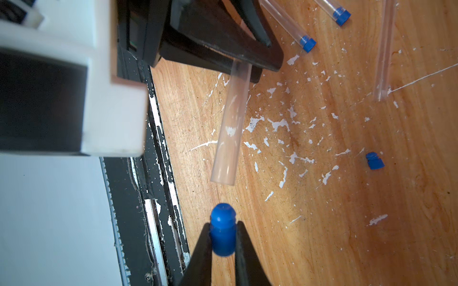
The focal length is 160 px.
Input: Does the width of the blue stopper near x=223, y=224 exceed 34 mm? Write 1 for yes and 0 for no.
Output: 0
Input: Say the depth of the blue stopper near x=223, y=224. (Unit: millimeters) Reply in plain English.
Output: Maybe 82 mm.
